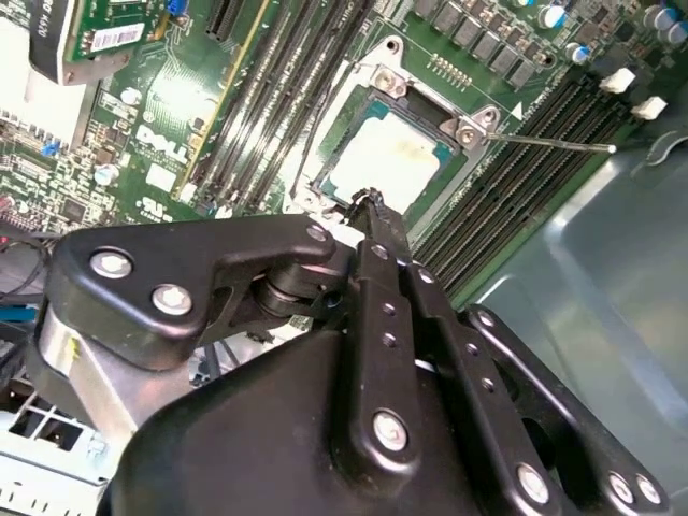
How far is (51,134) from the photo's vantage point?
0.209 metres

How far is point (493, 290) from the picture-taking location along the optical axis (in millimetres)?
243

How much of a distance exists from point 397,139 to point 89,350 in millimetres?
163

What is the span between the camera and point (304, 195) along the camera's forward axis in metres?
0.219

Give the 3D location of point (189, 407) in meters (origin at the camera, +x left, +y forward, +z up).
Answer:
(0.022, 0.061, -0.022)

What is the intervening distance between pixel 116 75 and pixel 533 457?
0.220 m

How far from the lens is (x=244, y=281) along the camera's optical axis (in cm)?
10.2

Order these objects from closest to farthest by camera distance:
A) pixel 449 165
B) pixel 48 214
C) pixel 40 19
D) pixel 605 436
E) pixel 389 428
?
1. pixel 389 428
2. pixel 605 436
3. pixel 40 19
4. pixel 449 165
5. pixel 48 214

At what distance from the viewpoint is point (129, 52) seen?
6.61 inches

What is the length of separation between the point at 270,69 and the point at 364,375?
16.1cm

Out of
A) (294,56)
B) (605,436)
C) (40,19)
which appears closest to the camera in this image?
(605,436)

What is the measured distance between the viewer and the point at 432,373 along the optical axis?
96mm

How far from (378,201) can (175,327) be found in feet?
0.373

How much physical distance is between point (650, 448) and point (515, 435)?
90mm

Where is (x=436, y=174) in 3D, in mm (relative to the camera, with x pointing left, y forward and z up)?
(-47, 213, 40)

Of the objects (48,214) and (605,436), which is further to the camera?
(48,214)

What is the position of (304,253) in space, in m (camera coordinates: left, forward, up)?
(0.010, 0.109, 0.000)

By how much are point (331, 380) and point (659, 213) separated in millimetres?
168

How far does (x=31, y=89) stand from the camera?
193mm

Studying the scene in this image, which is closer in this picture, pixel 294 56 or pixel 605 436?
pixel 605 436

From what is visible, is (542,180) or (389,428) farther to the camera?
(542,180)

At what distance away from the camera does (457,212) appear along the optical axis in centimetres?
22.5

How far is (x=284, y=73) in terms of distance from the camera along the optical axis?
0.191m
